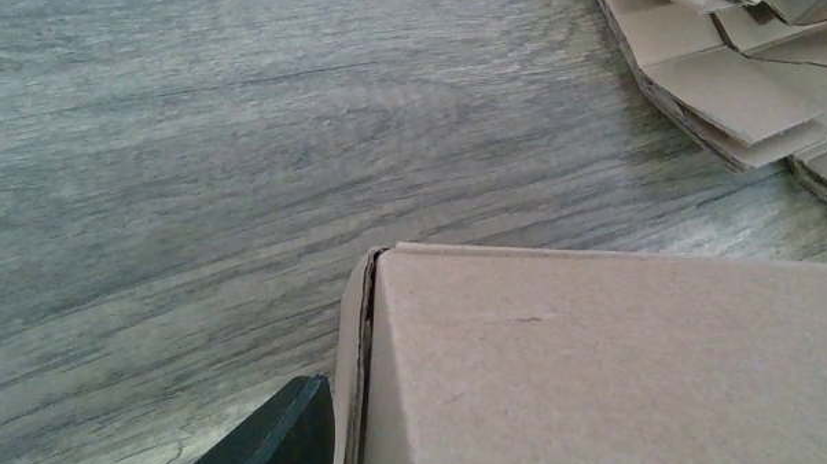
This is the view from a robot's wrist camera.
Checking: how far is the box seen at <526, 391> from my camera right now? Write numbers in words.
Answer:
Seventy-three millimetres
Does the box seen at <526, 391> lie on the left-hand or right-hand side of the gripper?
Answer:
Right
